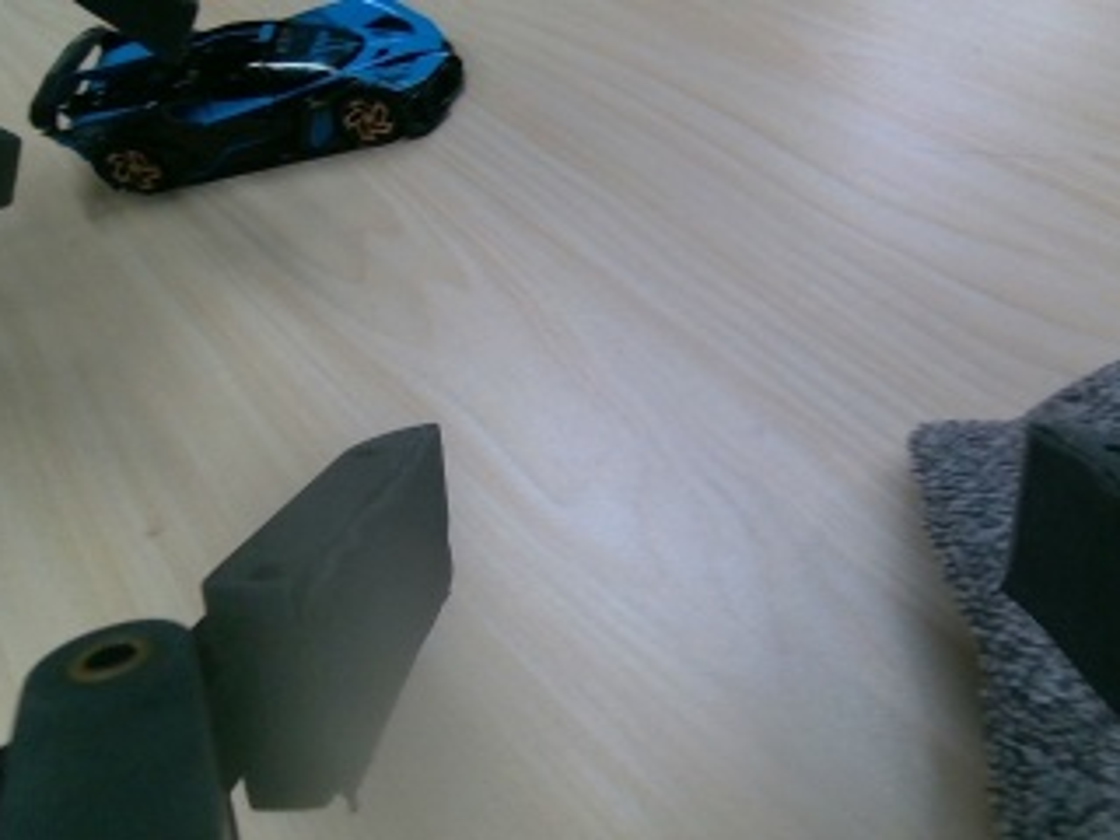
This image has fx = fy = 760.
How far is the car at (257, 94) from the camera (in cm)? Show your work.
Real size: about 15.3 cm
Opposite edges: (32, 120), (464, 72)
Size in the image = sqrt((464 - 32)^2 + (120 - 72)^2) = 435 px
Depth = focal length * real size / size in the image = 760 * 15.3 / 435 = 26.7 cm
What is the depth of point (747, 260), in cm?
22.7
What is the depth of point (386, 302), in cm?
23.7
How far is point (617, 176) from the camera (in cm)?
25.5
